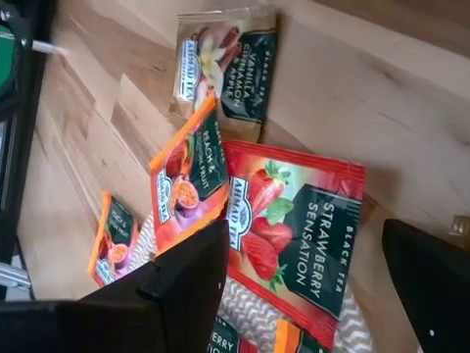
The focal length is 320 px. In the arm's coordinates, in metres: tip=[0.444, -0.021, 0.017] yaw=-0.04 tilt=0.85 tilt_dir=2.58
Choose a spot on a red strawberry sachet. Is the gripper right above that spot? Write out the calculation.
Red strawberry sachet: pixel (297, 190)
Going straight down, the gripper lands at: (320, 229)
Offset right in the picture ≈ -0.011 m
Offset up in the picture ≈ 0.014 m
Picture right, in the arm's axes = (cos(yaw), sin(yaw)) = (cos(-0.04), sin(-0.04)) = (0.999, -0.040)
Picture up, in the arm's axes = (-sin(yaw), cos(yaw)) = (0.040, 0.999)
Move = offset right · picture right + offset up · picture up = -0.011 · (0.999, -0.040) + 0.014 · (0.040, 0.999) = (-0.010, 0.014) m
Target = tip + move = (0.444, -0.021) + (-0.010, 0.014) = (0.434, -0.007) m
Distance to move = √((-0.010)² + 0.014²) = 0.017 m
Lined up (within 0.02 m)? 0.017 < 0.02, so yes
